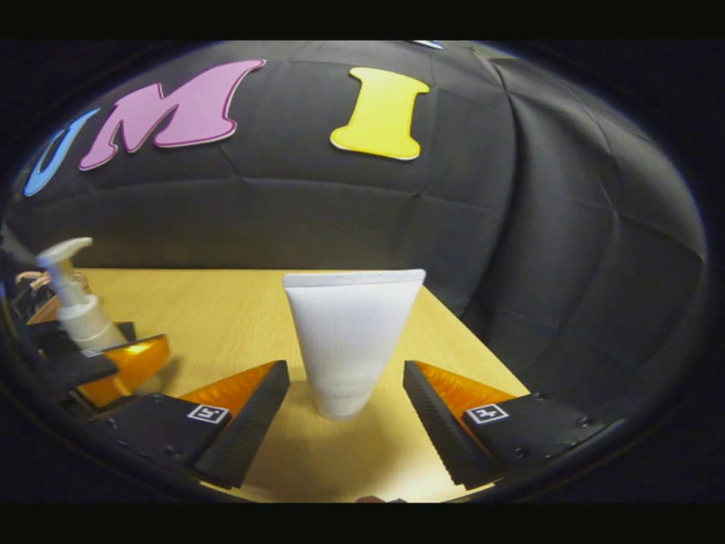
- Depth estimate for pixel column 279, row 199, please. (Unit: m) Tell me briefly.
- 0.378 m.
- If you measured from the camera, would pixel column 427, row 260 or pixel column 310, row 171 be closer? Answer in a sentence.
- Pixel column 310, row 171 sits closer.
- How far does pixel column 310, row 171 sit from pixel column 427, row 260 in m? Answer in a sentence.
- The distance is about 0.350 m.
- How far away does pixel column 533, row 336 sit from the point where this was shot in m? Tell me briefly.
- About 0.481 m from the camera.
